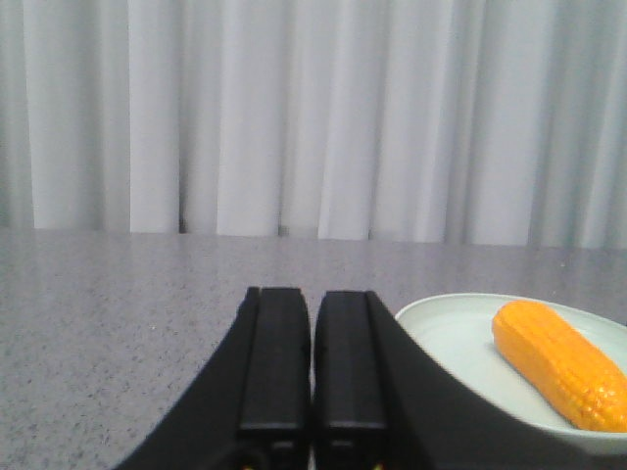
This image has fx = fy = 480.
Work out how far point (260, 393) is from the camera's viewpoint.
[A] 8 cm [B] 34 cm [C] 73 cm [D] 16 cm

A

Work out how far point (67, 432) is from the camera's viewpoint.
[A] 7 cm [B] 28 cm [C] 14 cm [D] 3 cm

B

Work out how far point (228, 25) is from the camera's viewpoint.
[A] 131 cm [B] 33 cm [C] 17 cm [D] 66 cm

D

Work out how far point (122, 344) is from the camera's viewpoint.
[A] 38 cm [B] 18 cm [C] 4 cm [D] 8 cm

A

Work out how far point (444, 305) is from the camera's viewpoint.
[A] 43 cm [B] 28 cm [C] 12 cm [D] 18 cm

A

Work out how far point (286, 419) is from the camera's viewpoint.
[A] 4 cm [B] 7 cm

B

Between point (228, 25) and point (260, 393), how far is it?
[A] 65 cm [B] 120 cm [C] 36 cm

A

